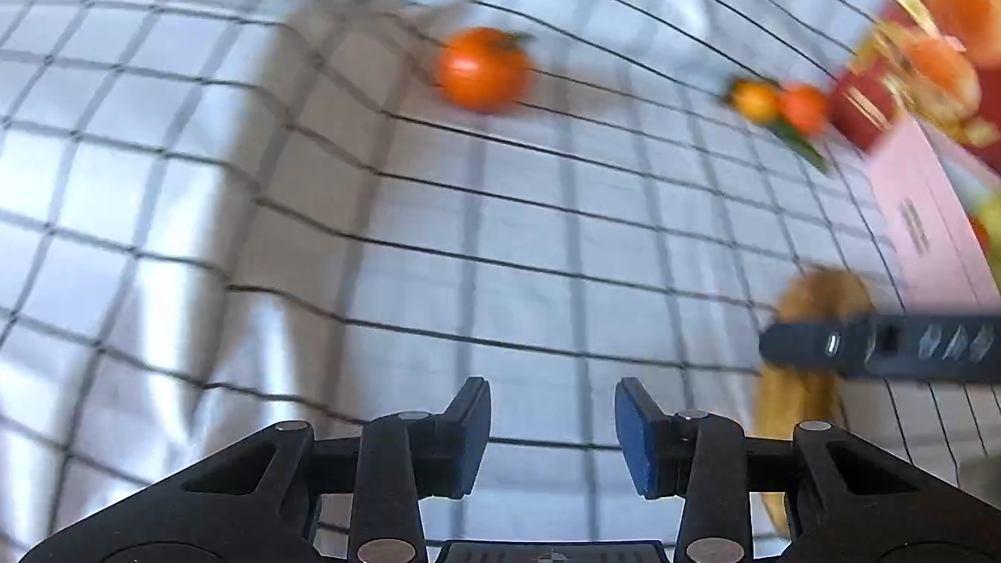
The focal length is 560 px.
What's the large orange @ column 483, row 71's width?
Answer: Somewhere near 4.9 centimeters.
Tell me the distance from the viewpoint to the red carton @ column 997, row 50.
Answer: Estimated at 32.7 centimeters.
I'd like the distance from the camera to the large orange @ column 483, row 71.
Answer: That's 26.9 centimeters.
